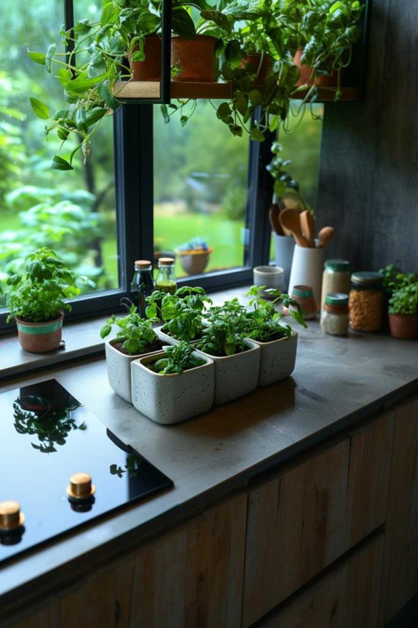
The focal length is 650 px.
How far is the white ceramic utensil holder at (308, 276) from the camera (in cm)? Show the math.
Edge pixels: (323, 249), (317, 307)
True span ≈ 18.7 cm
Span in pixels = √((323 − 317)² + (307 − 249)²) = 58 px
Depth = focal length × true span ÷ span in pixels = 650 × 18.7 ÷ 58 = 209.6 cm
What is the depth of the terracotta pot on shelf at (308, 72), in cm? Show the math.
Edge pixels: (298, 71), (337, 72)
True span ≈ 11.7 cm
Span in pixels = √((337 − 298)² + (72 − 71)²) = 39 px
Depth = focal length × true span ÷ span in pixels = 650 × 11.7 ÷ 39 = 195.0 cm
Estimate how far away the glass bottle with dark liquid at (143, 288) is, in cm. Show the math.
Edge pixels: (142, 260), (142, 317)
True span ≈ 16.3 cm
Span in pixels = 317 − 260 = 57 px
Depth = focal length × true span ÷ span in pixels = 650 × 16.3 ÷ 57 = 185.9 cm
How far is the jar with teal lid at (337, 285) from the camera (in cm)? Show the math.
Edge pixels: (326, 260), (322, 309)
True span ≈ 14.9 cm
Span in pixels = √((326 − 322)² + (309 − 260)²) = 49 px
Depth = focal length × true span ÷ span in pixels = 650 × 14.9 ÷ 49 = 197.7 cm
